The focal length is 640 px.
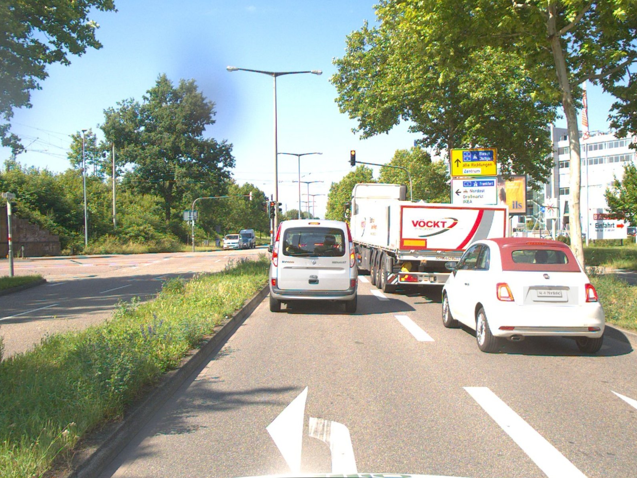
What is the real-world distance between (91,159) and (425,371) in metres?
65.3

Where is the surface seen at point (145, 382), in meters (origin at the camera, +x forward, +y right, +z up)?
(5.59, -1.50, -1.19)

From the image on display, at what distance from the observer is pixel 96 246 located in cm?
5632

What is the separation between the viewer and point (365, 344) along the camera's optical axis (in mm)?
8978

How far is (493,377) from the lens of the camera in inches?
267

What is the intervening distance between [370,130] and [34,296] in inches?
660

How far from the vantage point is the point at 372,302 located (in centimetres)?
1470

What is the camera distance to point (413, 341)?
9.15 m

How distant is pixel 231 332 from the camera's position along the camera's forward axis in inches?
392

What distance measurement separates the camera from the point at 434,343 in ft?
29.4

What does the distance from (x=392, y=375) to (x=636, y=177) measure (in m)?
23.1

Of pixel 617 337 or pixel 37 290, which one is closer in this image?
pixel 617 337

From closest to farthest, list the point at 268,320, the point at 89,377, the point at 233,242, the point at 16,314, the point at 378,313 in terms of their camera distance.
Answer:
the point at 89,377 → the point at 268,320 → the point at 378,313 → the point at 16,314 → the point at 233,242

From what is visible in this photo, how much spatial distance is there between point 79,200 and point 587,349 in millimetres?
59504

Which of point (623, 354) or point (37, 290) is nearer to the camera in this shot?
point (623, 354)

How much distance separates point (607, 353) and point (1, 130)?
21564 millimetres

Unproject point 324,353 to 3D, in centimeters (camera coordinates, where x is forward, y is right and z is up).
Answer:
(831, 7, -141)

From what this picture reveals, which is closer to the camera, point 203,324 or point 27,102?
point 203,324

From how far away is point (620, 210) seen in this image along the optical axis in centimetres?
2863

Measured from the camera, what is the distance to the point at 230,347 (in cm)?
870

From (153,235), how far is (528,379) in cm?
6046

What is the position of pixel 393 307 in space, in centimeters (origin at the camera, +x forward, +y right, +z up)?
(1360, 158, -137)

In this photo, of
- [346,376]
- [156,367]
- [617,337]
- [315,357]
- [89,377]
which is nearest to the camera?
[89,377]
